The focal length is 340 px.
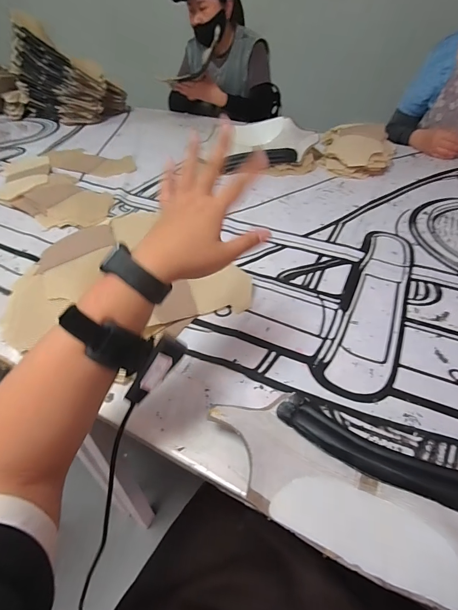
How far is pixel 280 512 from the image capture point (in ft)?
1.096

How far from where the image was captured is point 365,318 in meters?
0.547

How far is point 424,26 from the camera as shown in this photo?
172.8 centimetres

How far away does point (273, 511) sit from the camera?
0.333 m

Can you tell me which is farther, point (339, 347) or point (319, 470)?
point (339, 347)

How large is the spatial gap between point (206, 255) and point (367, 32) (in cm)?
223.0

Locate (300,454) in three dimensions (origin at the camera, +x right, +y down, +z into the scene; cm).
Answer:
(8.0, 16.7, 37.9)

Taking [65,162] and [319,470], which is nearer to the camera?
[319,470]

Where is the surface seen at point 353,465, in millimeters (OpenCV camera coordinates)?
(137, 176, 372)

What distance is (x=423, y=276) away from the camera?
2.051 feet

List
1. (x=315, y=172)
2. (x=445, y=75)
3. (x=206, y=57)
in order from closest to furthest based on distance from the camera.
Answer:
(x=315, y=172), (x=445, y=75), (x=206, y=57)

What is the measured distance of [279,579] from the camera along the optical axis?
451 millimetres

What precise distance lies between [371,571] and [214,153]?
939 mm

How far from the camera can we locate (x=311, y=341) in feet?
1.668

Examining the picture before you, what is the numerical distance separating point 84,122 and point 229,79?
0.665 m

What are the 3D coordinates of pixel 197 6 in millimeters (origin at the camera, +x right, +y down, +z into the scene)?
(-127, -1205, 1367)

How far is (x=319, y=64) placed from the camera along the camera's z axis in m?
2.010

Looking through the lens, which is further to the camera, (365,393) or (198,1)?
(198,1)

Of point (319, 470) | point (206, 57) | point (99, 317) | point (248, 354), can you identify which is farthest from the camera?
point (206, 57)

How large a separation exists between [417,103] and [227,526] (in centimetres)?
147.7

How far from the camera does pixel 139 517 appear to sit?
1.002 m

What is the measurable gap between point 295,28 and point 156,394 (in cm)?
235.7

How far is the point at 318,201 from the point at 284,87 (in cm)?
175.7
